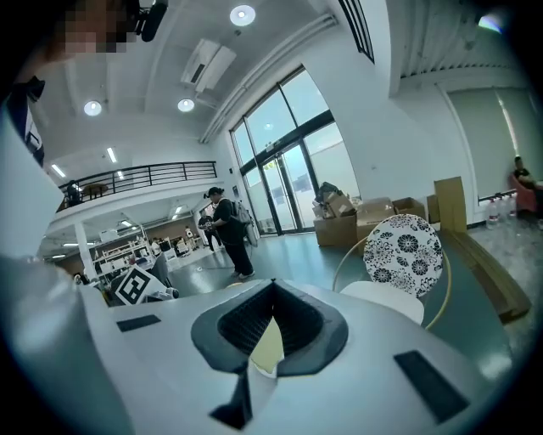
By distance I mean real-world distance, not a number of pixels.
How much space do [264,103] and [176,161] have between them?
359.9cm

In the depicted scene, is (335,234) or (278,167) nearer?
(335,234)

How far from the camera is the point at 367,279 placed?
3.549 feet

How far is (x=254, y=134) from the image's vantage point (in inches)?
147.42

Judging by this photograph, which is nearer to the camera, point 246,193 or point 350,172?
point 350,172

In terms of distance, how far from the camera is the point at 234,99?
10.191 ft

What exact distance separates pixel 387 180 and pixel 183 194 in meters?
5.586

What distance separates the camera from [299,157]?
120.79 inches

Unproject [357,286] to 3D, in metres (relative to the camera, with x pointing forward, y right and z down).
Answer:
(0.539, 0.438, 0.356)

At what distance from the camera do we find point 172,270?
3.473 meters

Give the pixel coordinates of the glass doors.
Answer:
[284, 183]

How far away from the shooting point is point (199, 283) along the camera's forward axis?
7.353 feet

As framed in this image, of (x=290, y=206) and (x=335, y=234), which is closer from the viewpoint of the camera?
(x=335, y=234)

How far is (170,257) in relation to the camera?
508.8cm

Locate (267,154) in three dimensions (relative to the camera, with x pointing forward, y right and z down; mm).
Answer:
(3556, -133, -1865)

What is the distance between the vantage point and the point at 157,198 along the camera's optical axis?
10.668 ft

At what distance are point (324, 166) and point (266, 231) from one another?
276.1cm

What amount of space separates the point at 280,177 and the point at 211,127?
11.260 feet
